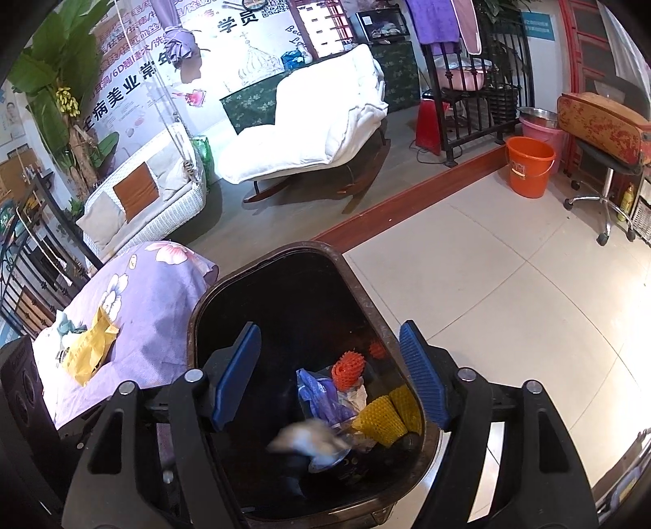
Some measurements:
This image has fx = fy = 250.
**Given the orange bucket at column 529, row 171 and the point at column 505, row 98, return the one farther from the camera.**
the point at column 505, row 98

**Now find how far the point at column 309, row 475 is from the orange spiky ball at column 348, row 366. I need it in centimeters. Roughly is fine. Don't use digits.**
twenty-one centimetres

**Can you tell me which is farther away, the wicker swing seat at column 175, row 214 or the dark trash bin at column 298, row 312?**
the wicker swing seat

